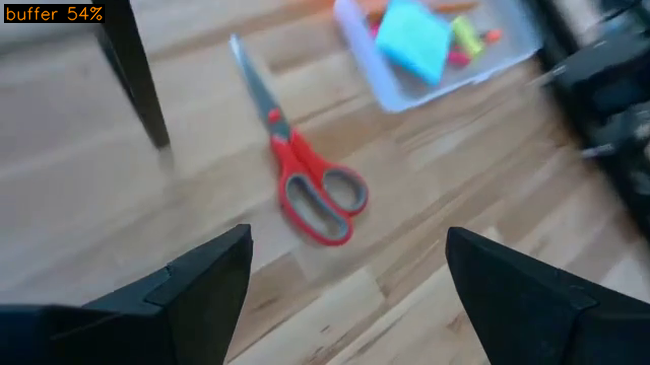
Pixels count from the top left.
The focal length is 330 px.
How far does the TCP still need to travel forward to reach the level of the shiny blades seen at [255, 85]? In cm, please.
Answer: 19.5 centimeters
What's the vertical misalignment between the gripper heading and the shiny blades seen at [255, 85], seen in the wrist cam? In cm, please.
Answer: 4.0 centimeters up
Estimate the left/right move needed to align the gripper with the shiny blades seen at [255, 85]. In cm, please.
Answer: 7.2 centimeters left
